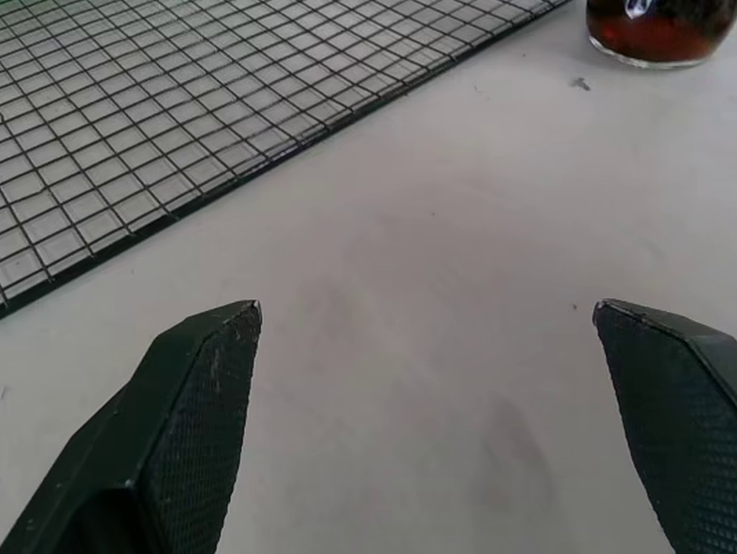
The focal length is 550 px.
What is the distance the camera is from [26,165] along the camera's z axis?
19.2 centimetres

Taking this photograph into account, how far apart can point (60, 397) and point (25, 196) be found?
82 mm

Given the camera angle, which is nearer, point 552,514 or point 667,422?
point 667,422

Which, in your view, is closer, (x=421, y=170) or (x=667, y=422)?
(x=667, y=422)

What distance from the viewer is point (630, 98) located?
19.6cm

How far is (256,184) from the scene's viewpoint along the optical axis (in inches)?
7.07

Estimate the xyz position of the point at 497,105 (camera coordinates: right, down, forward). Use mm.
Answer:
(47, -63, 199)

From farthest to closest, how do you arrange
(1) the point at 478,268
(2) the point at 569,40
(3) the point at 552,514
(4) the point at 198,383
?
(2) the point at 569,40
(1) the point at 478,268
(3) the point at 552,514
(4) the point at 198,383

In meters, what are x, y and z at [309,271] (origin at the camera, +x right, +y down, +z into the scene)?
(-0.016, -0.002, 0.155)

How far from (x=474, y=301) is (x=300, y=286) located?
4.7cm

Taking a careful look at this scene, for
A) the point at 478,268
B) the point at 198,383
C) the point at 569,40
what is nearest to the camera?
the point at 198,383

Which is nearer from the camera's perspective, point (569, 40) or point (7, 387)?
point (7, 387)

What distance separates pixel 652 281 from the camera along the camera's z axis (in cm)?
14.4

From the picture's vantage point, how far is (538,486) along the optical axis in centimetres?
11.2

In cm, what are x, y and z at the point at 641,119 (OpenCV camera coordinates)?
(9.5, -5.5, 18.8)

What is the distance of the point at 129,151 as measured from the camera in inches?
7.62

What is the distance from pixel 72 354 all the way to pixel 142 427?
0.10 metres

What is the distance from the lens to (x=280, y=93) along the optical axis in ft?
0.69

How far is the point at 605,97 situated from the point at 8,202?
0.21 m

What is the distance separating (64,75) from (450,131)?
0.16 metres

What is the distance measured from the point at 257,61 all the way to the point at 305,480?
175 mm

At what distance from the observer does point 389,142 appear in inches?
7.43

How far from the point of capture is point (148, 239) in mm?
167
